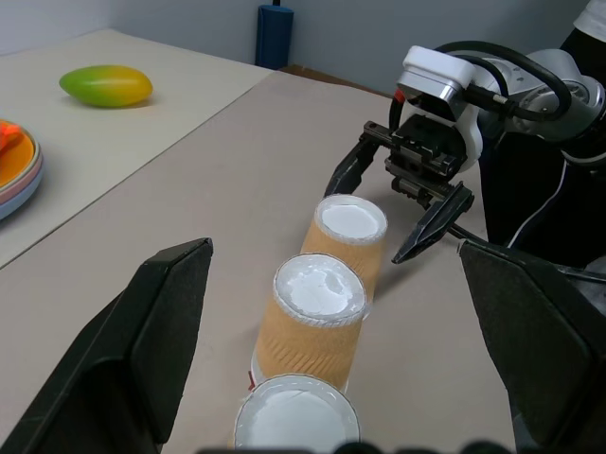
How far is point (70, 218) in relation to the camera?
1.115 feet

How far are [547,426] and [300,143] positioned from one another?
0.48 meters

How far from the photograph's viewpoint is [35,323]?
0.26 m

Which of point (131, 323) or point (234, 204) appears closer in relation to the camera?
point (131, 323)

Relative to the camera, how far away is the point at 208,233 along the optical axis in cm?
35.1

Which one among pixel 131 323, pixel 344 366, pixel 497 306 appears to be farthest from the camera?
pixel 344 366

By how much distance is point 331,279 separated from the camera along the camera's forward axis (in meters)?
0.21

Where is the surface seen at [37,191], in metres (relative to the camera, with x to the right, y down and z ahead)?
(-0.261, -0.037, 0.360)

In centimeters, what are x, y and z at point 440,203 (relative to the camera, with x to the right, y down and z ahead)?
(10.0, -1.8, 27.3)

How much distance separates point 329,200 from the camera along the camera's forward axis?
0.892 ft

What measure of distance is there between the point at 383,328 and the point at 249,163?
0.872ft

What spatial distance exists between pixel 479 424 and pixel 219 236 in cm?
25.1

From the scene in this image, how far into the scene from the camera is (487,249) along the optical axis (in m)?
0.09

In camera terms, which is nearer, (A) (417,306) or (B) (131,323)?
(B) (131,323)

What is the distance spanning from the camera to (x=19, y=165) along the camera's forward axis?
33.9cm

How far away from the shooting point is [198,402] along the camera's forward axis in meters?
0.23

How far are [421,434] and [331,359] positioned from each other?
8.6cm

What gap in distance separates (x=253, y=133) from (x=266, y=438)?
439 millimetres

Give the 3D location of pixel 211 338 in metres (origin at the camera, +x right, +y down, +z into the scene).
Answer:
(-0.065, 0.078, 0.264)

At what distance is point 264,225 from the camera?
36.9cm

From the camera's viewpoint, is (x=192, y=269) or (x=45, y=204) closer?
(x=192, y=269)

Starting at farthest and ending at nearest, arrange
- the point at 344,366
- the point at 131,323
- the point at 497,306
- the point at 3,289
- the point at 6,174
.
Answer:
the point at 6,174, the point at 3,289, the point at 344,366, the point at 497,306, the point at 131,323

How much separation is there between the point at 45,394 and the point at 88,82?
0.55m
